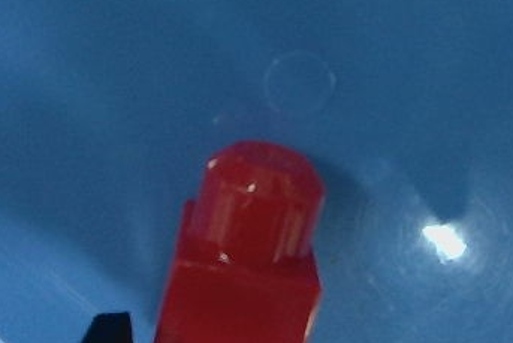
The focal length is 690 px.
1. Please tell me if, in the camera image, the end effector must shift up or down to be aimed at the red block.
up
2. Measure the sideways offset of the red block from the jaws. Give it in millimetres.
left by 21 millimetres
